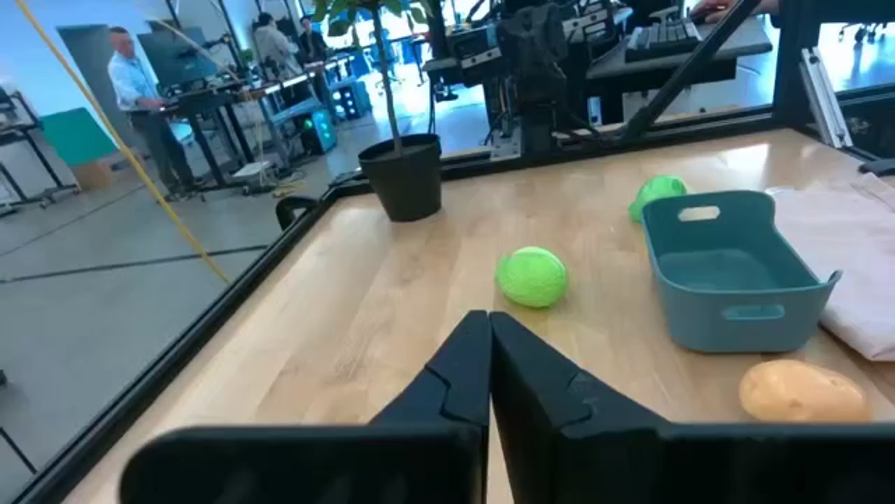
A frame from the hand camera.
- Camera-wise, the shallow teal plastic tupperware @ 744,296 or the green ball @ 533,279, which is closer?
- The shallow teal plastic tupperware
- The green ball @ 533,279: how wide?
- About 0.058 m
